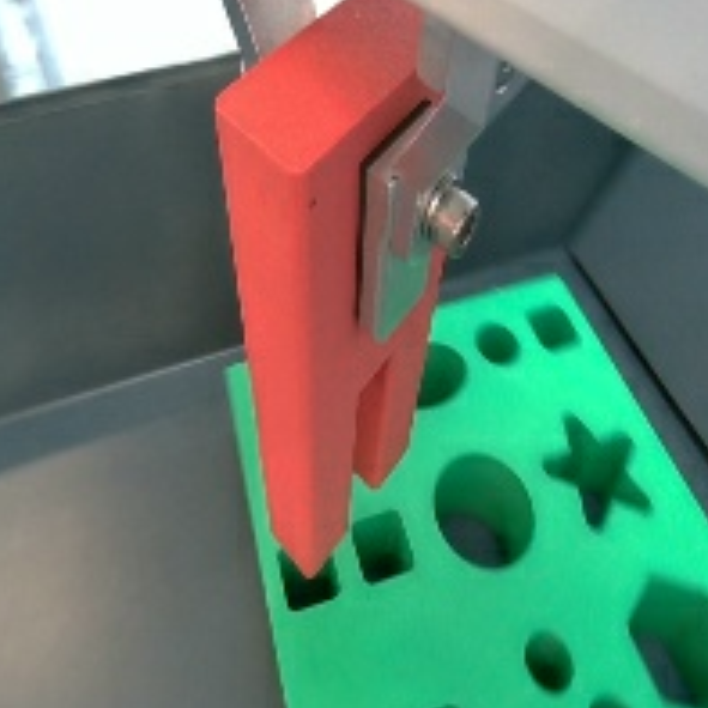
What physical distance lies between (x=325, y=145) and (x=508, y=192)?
14.30 inches

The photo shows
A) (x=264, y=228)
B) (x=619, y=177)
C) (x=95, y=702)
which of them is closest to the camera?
(x=264, y=228)

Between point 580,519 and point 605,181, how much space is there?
0.818 feet

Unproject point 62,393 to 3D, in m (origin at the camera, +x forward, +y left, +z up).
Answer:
(0.376, 0.203, -0.021)

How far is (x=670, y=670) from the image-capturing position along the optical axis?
12.12 inches

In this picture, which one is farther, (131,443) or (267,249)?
(131,443)

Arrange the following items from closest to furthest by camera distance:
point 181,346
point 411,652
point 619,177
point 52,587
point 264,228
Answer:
point 264,228, point 411,652, point 52,587, point 181,346, point 619,177

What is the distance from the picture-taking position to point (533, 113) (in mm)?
415

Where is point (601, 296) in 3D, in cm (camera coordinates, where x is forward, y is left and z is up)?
(45.3, -19.3, 3.3)

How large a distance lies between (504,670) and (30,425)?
0.317 meters

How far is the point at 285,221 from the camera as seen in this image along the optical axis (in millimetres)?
108

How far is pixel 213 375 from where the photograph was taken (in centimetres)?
39.6

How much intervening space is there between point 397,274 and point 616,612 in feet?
0.693

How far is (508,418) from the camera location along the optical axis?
329 millimetres

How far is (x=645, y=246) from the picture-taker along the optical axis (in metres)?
0.431

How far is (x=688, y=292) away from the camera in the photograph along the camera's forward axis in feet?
1.327

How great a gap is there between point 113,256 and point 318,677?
23.3 centimetres

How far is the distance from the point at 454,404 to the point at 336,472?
16.7cm

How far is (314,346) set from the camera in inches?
5.16

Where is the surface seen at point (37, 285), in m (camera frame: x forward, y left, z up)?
(0.340, 0.200, 0.032)

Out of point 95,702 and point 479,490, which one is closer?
point 95,702

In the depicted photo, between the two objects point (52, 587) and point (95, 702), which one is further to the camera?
point (52, 587)

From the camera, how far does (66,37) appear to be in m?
0.390
